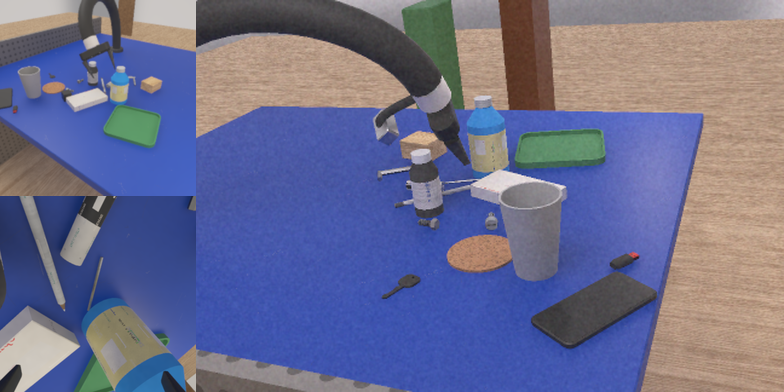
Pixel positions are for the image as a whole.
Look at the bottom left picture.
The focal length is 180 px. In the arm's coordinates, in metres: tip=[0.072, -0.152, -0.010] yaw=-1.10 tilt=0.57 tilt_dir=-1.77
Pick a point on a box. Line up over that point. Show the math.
Box: at (23, 348)
Spot straight below the gripper: (54, 296)
Error right in the picture ≈ -0.040 m
Error up in the picture ≈ -0.032 m
Picture right, in the arm's axes = (cos(yaw), sin(yaw)) = (cos(-1.10), sin(-1.10)) = (0.454, -0.891)
Picture up, in the arm's axes = (-sin(yaw), cos(yaw)) = (0.891, 0.454)
Move = error right × picture right + error up × picture up = -0.040 × (0.454, -0.891) + (-0.032) × (0.891, 0.454) = (-0.047, 0.021) m
New position = tip + move = (0.072, -0.152) + (-0.047, 0.021) = (0.025, -0.131) m
Distance to move = √((-0.047)² + 0.021²) = 0.051 m
Lined up to begin with (within 0.02 m)? 0.051 ≥ 0.02, so no
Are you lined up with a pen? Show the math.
Pen: at (41, 241)
Spot straight below the gripper: (54, 296)
Error right in the picture ≈ -0.004 m
Error up in the picture ≈ 0.056 m
Picture right, in the arm's axes = (cos(yaw), sin(yaw)) = (cos(-1.10), sin(-1.10)) = (0.454, -0.891)
Picture up, in the arm's axes = (-sin(yaw), cos(yaw)) = (0.891, 0.454)
Move = error right × picture right + error up × picture up = -0.004 × (0.454, -0.891) + 0.056 × (0.891, 0.454) = (0.048, 0.029) m
New position = tip + move = (0.072, -0.152) + (0.048, 0.029) = (0.120, -0.123) m
Distance to move = √(0.048² + 0.029²) = 0.056 m
Lined up (within 0.02 m)? 0.056 ≥ 0.02, so no
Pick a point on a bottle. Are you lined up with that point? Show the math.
Bottle: at (134, 362)
Spot straight below the gripper: (54, 296)
Error right in the picture ≈ 0.042 m
Error up in the picture ≈ -0.026 m
Picture right, in the arm's axes = (cos(yaw), sin(yaw)) = (cos(-1.10), sin(-1.10)) = (0.454, -0.891)
Picture up, in the arm's axes = (-sin(yaw), cos(yaw)) = (0.891, 0.454)
Move = error right × picture right + error up × picture up = 0.042 × (0.454, -0.891) + (-0.026) × (0.891, 0.454) = (-0.004, -0.049) m
New position = tip + move = (0.072, -0.152) + (-0.004, -0.049) = (0.068, -0.201) m
Distance to move = √((-0.004)² + (-0.049)²) = 0.049 m
Lined up (within 0.02 m)? 0.049 ≥ 0.02, so no
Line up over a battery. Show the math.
Battery: at (88, 223)
Spot straight below the gripper: (54, 296)
Error right in the picture ≈ 0.027 m
Error up in the picture ≈ 0.067 m
Picture right, in the arm's axes = (cos(yaw), sin(yaw)) = (cos(-1.10), sin(-1.10)) = (0.454, -0.891)
Picture up, in the arm's axes = (-sin(yaw), cos(yaw)) = (0.891, 0.454)
Move = error right × picture right + error up × picture up = 0.027 × (0.454, -0.891) + 0.067 × (0.891, 0.454) = (0.072, 0.006) m
New position = tip + move = (0.072, -0.152) + (0.072, 0.006) = (0.144, -0.146) m
Distance to move = √(0.072² + 0.006²) = 0.072 m
Lined up to begin with (within 0.02 m)? 0.072 ≥ 0.02, so no
